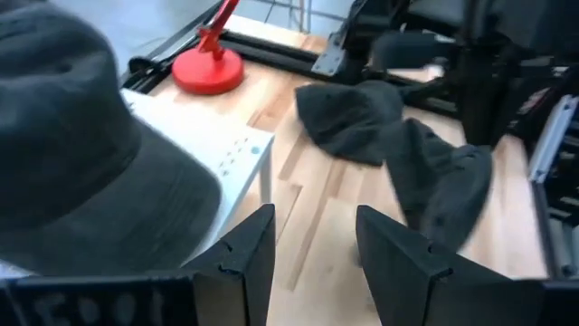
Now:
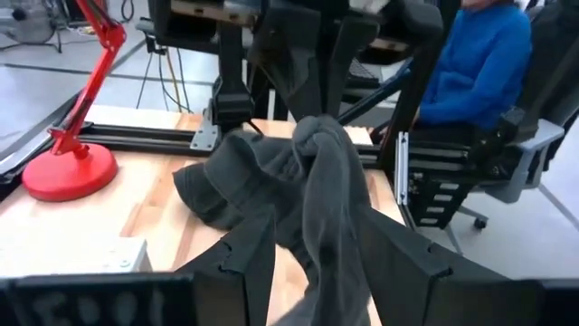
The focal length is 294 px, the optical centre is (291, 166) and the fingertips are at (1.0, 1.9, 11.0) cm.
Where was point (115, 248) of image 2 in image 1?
[248, 136]
